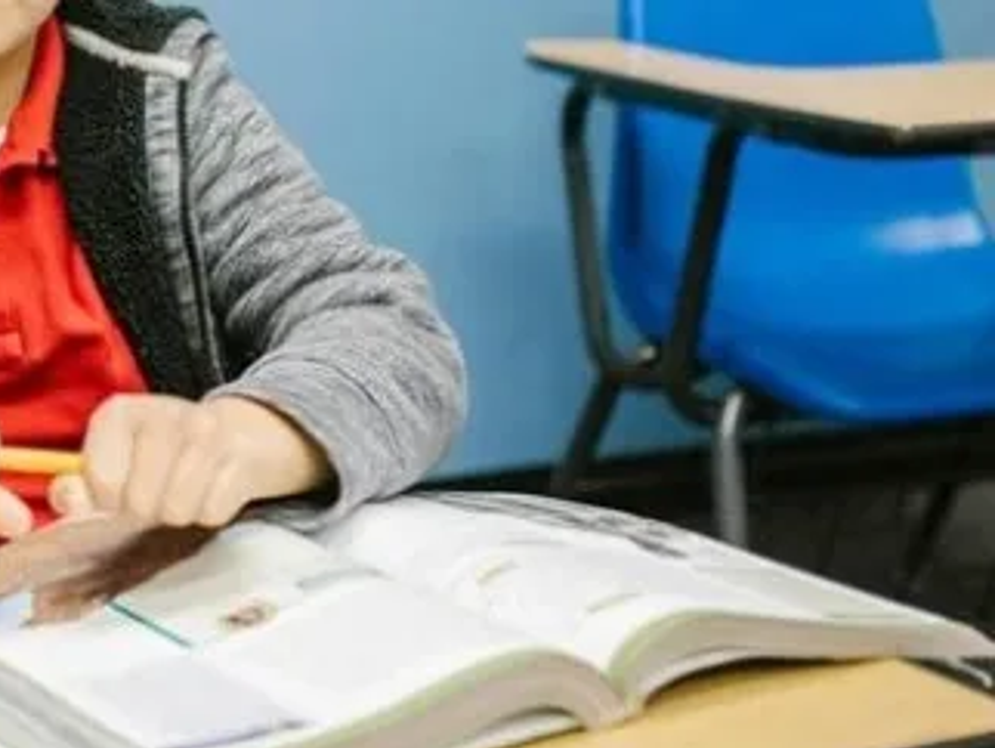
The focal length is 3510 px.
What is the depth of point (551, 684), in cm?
135.3
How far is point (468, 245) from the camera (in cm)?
369.8
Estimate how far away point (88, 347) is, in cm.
175.9
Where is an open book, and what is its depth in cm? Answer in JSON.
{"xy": [356, 653], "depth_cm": 137.5}
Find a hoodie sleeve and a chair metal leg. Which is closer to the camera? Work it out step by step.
Hoodie sleeve: pixel (319, 304), depth ~ 171.4 cm
Chair metal leg: pixel (736, 536), depth ~ 286.1 cm
Depths: 171.4 < 286.1
Closer to the camera: hoodie sleeve
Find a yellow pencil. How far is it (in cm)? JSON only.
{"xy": [4, 459], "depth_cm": 145.0}
